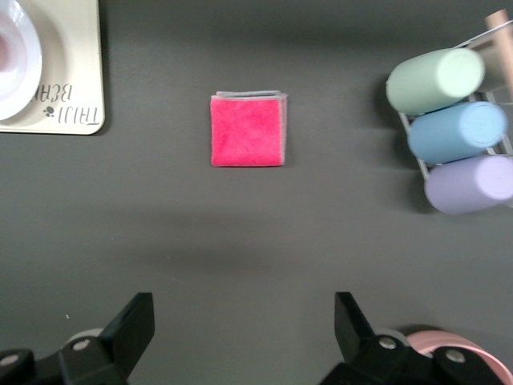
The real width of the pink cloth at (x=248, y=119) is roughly twelve centimetres.
